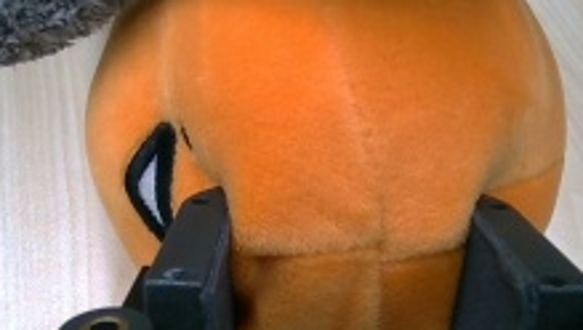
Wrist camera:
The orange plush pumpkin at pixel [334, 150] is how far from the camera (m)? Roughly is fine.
0.08 m
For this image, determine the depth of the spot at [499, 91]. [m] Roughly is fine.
0.09 m
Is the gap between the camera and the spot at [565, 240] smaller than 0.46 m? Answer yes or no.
yes
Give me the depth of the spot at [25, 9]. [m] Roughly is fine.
0.12 m
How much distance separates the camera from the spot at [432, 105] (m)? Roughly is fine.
0.08 m
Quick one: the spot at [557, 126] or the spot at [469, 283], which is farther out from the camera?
the spot at [557, 126]
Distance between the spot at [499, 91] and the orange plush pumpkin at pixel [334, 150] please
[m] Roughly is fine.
0.03 m
